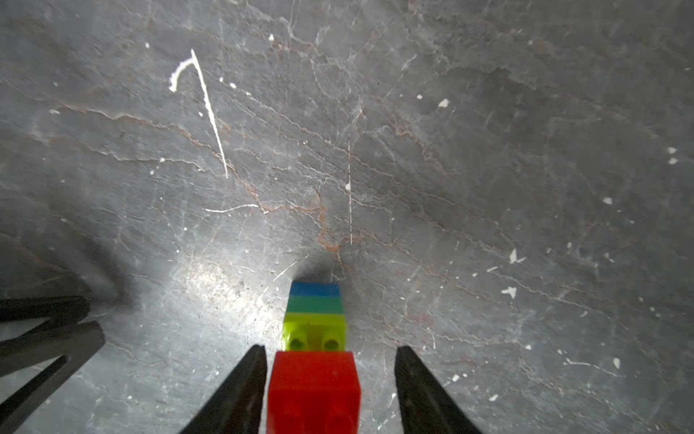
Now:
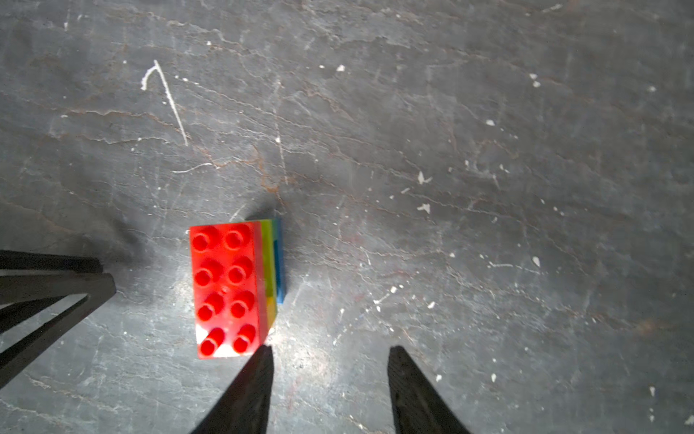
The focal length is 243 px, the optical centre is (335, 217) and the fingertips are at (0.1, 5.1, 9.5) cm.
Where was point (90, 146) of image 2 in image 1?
[92, 160]
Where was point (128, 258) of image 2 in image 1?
[138, 310]
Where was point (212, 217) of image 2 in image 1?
[252, 273]
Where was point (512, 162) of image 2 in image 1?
[620, 251]
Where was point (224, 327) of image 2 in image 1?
out of view
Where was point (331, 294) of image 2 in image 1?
[385, 376]
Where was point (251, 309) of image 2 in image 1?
out of view
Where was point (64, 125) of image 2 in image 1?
[54, 125]
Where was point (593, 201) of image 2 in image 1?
[692, 305]
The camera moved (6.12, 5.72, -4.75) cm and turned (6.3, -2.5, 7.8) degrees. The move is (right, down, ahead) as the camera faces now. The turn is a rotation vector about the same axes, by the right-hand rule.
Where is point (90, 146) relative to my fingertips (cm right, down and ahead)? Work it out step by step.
In image 1: (92, 160)
Lens distortion: small
Corrected for the turn = (92, 160) rotated by (-6.3, 2.5, -7.8) degrees = (112, 220)
Disparity in y = 220 - 146 = 74 px
Pixels from centre = 220 - 217 = 3 px
Depth = (focal length × move down - pixels from centre × move ahead) / disparity = (243 × 5.72 - 3 × (-4.75)) / 74 = (1389.96 - (-14.25)) / 74 = 1404.21 / 74 = 19.0 cm
Right of the camera ≈ -19.2 cm
Down from the camera ≈ -5.2 cm
From the fingertips = (right, down, depth) - fingertips = (-19.2, -5.2, 19.0) - (0.1, 5.1, 9.5) = (-19.3, -10.3, 9.5) cm
Between the fingers? no
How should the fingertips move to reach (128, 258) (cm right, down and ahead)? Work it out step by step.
In image 1: (138, 310)
Lens distortion: small
Corrected for the turn = (138, 310) rotated by (-6.3, 2.5, -7.8) degrees = (161, 365)
Disparity in y = 365 - 258 = 107 px
Pixels from centre = 365 - 217 = 148 px
Depth = (focal length × move down - pixels from centre × move ahead) / disparity = (243 × 5.72 - 148 × (-4.75)) / 107 = (1389.96 - (-703)) / 107 = 2092.96 / 107 = 19.6 cm
Right of the camera ≈ -16.7 cm
Down from the camera ≈ 3.0 cm
From the fingertips = (right, down, depth) - fingertips = (-16.7, 3.0, 19.6) - (0.1, 5.1, 9.5) = (-16.8, -2.1, 10.1) cm
Between the fingers? no
